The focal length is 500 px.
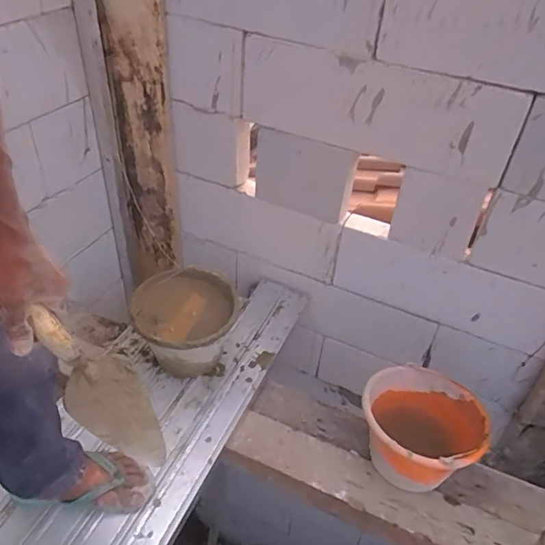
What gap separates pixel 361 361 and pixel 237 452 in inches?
20.43

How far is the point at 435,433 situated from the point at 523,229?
1.518 feet

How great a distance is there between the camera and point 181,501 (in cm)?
95.3

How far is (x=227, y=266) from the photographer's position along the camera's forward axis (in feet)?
4.811

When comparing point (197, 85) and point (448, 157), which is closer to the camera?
point (448, 157)

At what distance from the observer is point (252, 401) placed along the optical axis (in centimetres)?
116.7

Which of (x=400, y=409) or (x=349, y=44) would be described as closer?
(x=349, y=44)

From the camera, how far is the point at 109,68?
1.252 meters

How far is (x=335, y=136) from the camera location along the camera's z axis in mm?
1131

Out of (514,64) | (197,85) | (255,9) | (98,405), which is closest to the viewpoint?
(98,405)

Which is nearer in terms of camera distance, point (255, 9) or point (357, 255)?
point (255, 9)

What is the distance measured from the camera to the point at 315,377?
61.86 inches

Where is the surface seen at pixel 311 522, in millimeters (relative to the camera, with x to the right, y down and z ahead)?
(163, 1054, 2110)

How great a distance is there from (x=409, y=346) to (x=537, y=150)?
1.970 feet

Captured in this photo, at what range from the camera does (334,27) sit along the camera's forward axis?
1013mm

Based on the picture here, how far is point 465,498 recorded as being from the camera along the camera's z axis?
99.6cm

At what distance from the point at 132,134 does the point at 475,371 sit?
1.096m

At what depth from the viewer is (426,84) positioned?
991mm

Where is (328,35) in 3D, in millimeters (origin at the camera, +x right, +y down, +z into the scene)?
(116, -486, 1026)

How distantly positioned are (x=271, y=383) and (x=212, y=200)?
0.521m

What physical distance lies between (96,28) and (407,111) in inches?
29.08

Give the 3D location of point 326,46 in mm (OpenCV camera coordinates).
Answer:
(112, -470, 1040)

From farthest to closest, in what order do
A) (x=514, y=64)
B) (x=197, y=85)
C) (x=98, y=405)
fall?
(x=197, y=85) > (x=514, y=64) > (x=98, y=405)
